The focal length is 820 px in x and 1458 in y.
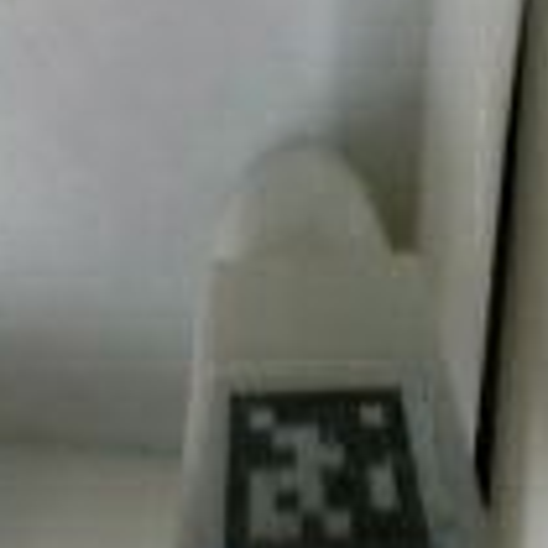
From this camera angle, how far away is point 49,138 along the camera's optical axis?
14.3cm

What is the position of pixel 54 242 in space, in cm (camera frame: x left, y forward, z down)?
(3.9, 14.7, -0.3)

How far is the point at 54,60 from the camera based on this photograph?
140mm

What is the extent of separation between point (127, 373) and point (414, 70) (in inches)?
2.35

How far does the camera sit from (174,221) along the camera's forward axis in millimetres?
145

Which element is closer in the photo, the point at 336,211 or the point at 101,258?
the point at 336,211

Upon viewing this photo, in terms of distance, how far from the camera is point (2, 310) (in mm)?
149

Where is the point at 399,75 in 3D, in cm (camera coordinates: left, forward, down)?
(-2.1, 14.0, -1.9)

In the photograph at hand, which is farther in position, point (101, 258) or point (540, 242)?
point (101, 258)

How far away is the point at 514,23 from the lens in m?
0.12

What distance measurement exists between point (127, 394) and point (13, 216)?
0.088ft

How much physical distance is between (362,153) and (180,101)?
0.03m

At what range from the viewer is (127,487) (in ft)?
0.48

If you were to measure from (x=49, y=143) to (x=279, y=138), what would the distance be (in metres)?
0.04

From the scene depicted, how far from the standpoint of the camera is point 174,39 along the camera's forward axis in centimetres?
13.9

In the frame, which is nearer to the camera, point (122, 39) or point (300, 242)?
point (300, 242)

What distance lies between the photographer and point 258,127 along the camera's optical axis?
0.466 ft
